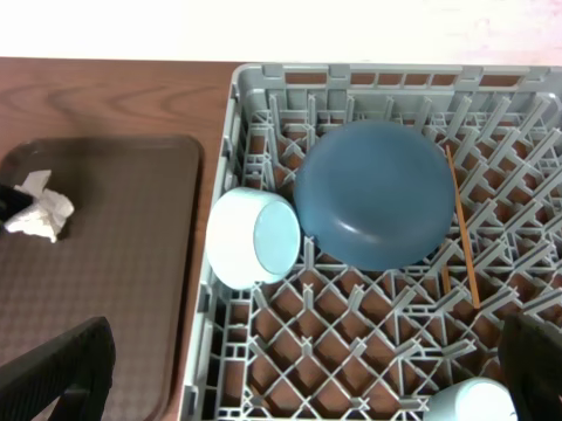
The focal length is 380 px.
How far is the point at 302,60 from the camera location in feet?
2.20

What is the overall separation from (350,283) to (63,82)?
60.8 centimetres

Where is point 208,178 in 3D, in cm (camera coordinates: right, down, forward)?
(-10.6, -4.8, 57.5)

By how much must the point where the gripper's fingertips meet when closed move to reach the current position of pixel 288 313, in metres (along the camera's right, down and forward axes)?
(0.004, 0.093, 0.374)

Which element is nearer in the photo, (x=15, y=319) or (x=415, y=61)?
(x=15, y=319)

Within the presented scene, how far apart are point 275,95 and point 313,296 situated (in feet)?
1.01

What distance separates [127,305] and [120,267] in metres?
0.06

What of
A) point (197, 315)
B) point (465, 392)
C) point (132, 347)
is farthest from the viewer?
point (132, 347)

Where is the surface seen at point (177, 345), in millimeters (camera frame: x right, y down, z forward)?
(-123, 162, 465)

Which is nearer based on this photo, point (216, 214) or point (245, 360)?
point (216, 214)

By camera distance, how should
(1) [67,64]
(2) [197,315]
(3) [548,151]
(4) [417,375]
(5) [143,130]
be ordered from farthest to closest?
(1) [67,64] → (5) [143,130] → (3) [548,151] → (4) [417,375] → (2) [197,315]

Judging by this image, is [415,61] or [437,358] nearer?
[437,358]

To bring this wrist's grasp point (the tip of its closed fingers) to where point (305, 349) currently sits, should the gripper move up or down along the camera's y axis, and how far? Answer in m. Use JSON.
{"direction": "down", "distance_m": 0.126}

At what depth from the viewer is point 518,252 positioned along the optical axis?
47.1cm

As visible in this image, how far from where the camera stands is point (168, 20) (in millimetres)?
628

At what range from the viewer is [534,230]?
47.5cm

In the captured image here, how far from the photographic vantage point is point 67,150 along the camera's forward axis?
615 millimetres

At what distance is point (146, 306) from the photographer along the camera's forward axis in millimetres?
490

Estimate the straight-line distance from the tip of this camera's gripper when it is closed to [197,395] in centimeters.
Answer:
33.7

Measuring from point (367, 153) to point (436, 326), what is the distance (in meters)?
0.22

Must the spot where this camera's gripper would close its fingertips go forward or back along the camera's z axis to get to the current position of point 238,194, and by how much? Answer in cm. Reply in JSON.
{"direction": "forward", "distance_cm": 32.7}

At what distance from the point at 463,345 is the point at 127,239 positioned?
0.45m

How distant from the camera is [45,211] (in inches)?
20.06

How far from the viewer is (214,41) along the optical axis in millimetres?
656

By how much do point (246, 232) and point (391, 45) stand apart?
43.9 cm

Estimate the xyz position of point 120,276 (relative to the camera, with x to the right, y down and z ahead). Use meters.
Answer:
(-0.209, 0.086, 0.511)

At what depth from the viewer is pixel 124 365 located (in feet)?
1.50
